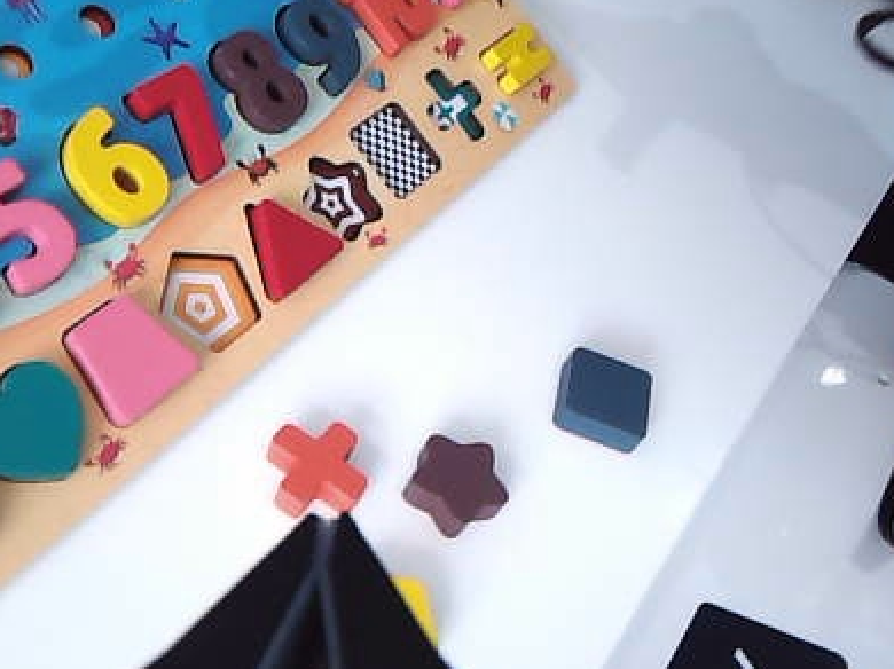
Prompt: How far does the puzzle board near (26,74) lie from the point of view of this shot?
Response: 378 mm

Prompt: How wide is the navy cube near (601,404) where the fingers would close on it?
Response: 36 mm

